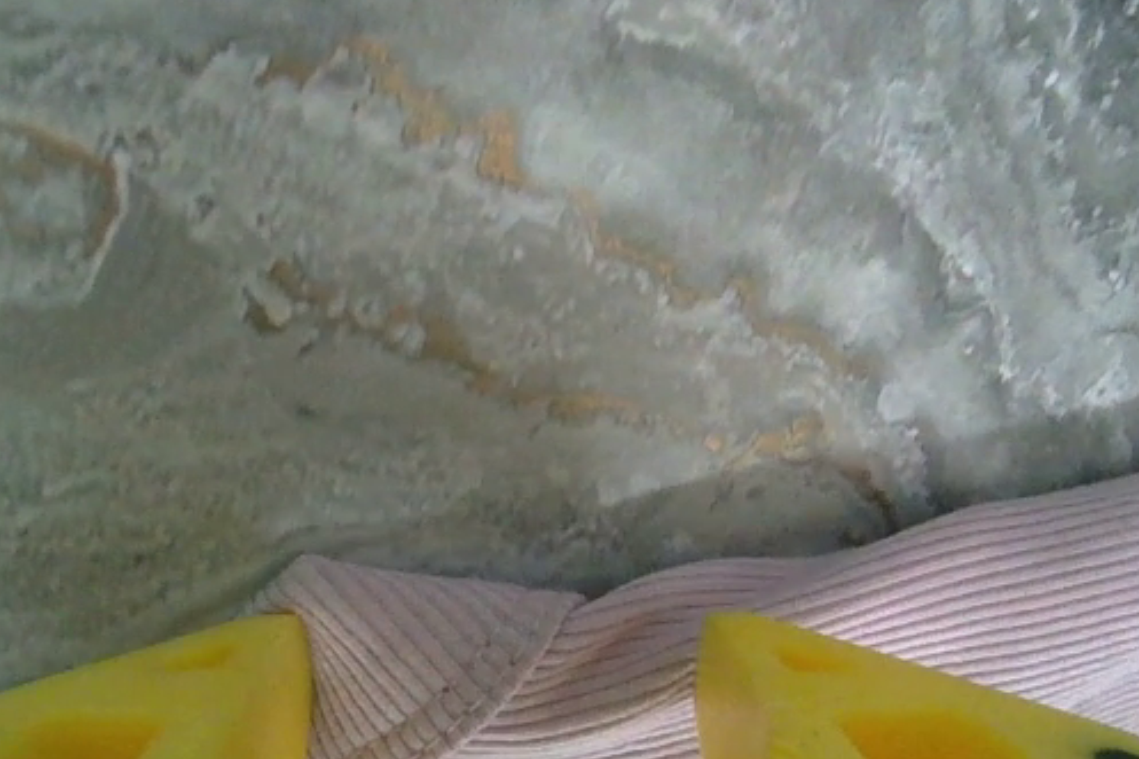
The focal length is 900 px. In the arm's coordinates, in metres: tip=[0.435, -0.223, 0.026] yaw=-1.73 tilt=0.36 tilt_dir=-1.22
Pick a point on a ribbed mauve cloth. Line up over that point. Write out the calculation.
Ribbed mauve cloth: at (505, 725)
Going straight down, the gripper lands at: (500, 663)
Gap right in the picture ≈ 0.001 m
Gap up in the picture ≈ -0.009 m
Picture right, in the arm's axes = (cos(yaw), sin(yaw)) = (cos(-1.73), sin(-1.73)) = (-0.159, -0.987)
Picture up, in the arm's axes = (-sin(yaw), cos(yaw)) = (0.987, -0.159)
Move = gap right × picture right + gap up × picture up = 0.001 × (-0.159, -0.987) + (-0.009) × (0.987, -0.159) = (-0.009, 0.000) m
Target = tip + move = (0.435, -0.223) + (-0.009, 0.000) = (0.426, -0.223) m
Length of the move = √((-0.009)² + 0.000²) = 0.009 m
Already lined up (within 0.02 m)? 0.009 < 0.02, so yes
